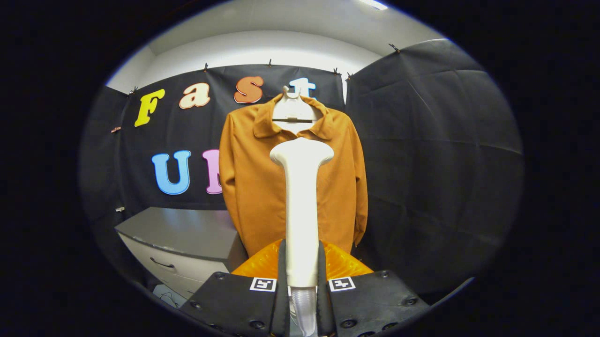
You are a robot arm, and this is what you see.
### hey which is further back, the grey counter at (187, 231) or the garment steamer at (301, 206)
grey counter

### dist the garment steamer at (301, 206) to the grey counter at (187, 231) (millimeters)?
459

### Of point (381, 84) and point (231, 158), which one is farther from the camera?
point (381, 84)

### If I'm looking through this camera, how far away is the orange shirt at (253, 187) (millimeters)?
417

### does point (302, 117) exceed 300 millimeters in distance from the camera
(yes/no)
Yes.

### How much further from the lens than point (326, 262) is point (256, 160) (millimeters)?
325

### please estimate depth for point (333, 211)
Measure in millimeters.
470

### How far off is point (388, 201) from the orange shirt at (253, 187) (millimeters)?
767

